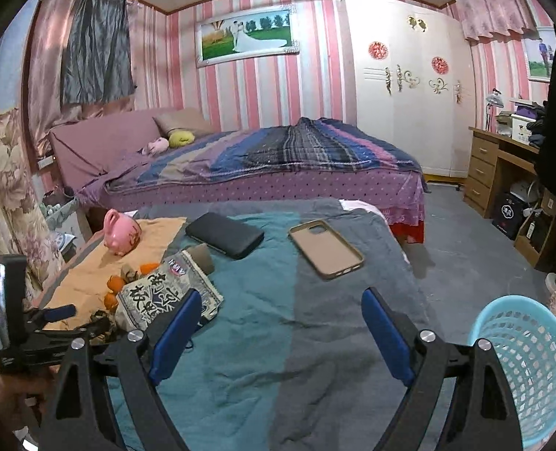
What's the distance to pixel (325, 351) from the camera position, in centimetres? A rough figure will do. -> 21 cm
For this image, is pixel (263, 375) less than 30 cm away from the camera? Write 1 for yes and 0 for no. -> 1
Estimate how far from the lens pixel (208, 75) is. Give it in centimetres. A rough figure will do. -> 239 cm
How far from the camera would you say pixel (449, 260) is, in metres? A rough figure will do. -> 0.99 m
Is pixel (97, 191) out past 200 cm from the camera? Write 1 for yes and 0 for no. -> 0
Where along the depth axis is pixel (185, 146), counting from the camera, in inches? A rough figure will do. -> 69 in
